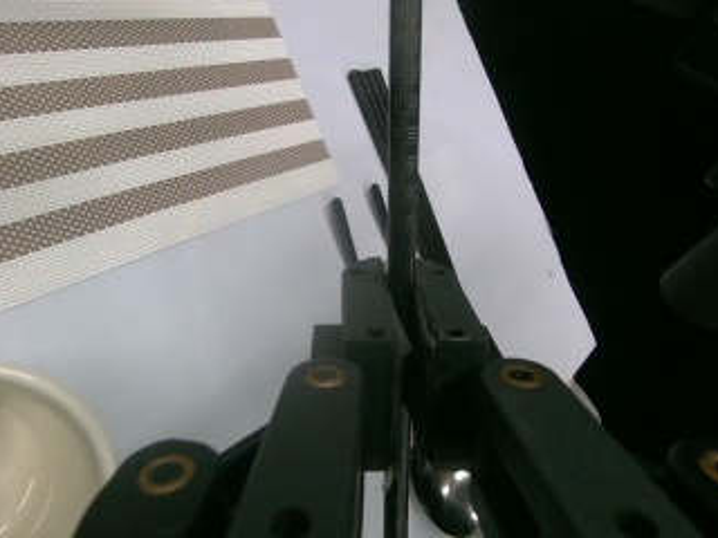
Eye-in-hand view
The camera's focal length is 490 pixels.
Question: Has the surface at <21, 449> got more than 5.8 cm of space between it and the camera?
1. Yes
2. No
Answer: 1

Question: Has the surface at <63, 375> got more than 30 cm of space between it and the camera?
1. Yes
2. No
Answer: 2

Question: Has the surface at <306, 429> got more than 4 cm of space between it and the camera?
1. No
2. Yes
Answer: 2

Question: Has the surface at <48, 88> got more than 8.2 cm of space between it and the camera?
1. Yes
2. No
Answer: 1

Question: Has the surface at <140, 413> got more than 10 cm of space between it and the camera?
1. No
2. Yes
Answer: 2

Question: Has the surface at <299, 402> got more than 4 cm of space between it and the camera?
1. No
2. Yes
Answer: 2

